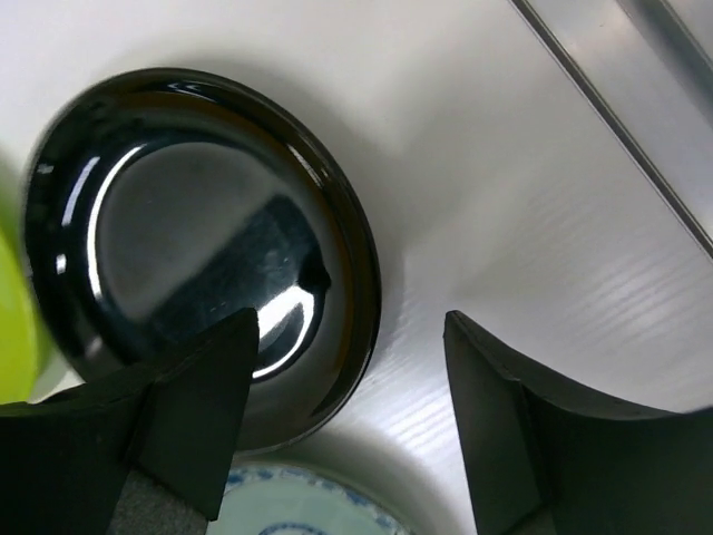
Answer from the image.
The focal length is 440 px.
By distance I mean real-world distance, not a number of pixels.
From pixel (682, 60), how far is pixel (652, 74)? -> 9 millimetres
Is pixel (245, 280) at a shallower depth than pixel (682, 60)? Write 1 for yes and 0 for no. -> 0
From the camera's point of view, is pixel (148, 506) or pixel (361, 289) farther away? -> pixel (361, 289)
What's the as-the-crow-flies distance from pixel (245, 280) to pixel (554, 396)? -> 126 millimetres
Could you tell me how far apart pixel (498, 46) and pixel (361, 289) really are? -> 89 millimetres
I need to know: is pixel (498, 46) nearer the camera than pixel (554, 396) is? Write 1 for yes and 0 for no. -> 0
